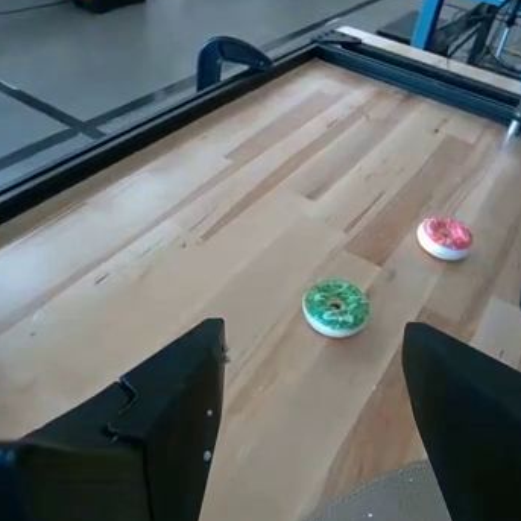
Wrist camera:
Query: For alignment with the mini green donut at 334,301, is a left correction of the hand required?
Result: nope
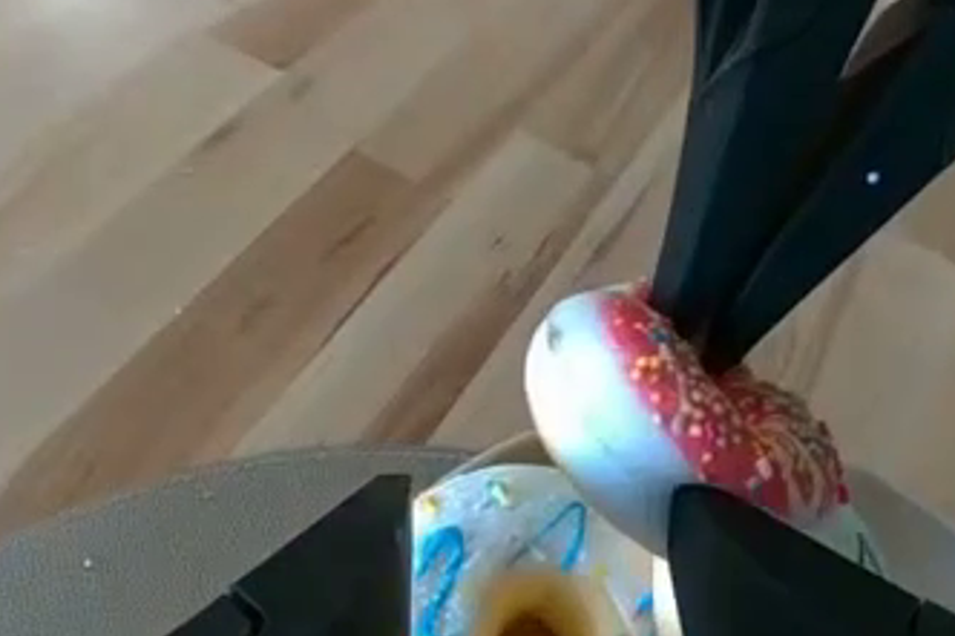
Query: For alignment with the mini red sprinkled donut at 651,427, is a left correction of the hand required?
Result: nope
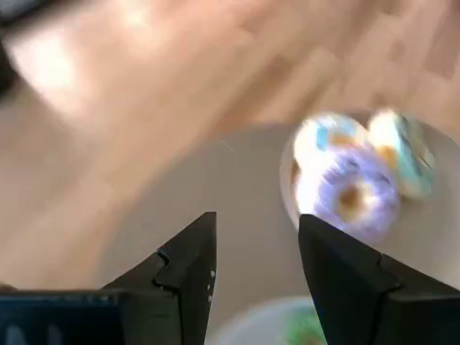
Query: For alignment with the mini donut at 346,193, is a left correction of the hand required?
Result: nope
